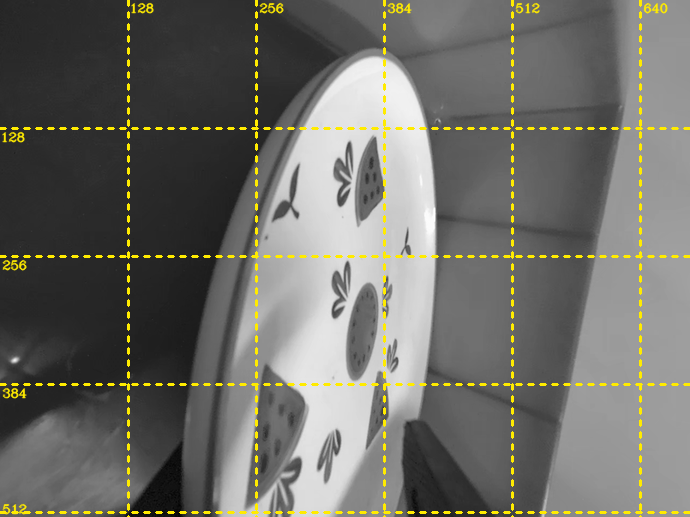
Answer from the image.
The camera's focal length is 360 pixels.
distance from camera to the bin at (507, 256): 8.8 in
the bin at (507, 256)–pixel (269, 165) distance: 7.3 in
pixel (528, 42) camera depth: 5.5 in
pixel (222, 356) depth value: 2.4 in
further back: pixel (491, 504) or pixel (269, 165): Pixel (491, 504)
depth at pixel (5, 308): 3.0 in
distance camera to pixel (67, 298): 3.4 in
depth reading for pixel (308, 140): 4.0 in
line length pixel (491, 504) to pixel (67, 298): 9.8 in
